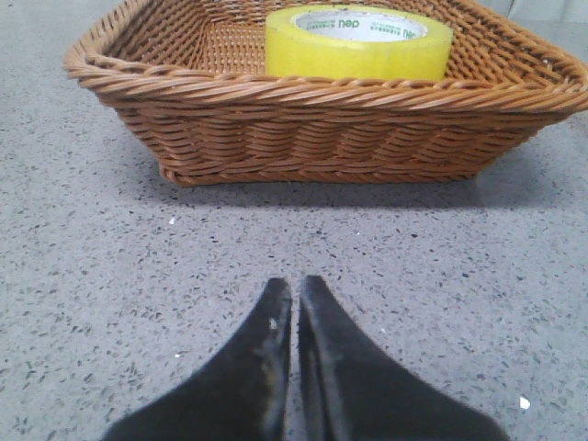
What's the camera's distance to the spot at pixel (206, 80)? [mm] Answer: roughly 176 millimetres
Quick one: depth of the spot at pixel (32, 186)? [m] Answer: roughly 0.229 metres
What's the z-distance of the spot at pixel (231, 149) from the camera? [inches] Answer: roughly 8.4 inches
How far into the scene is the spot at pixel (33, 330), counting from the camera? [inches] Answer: roughly 6.3 inches
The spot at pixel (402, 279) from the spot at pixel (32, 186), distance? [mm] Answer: roughly 186 millimetres
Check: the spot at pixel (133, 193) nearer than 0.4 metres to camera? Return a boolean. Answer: true
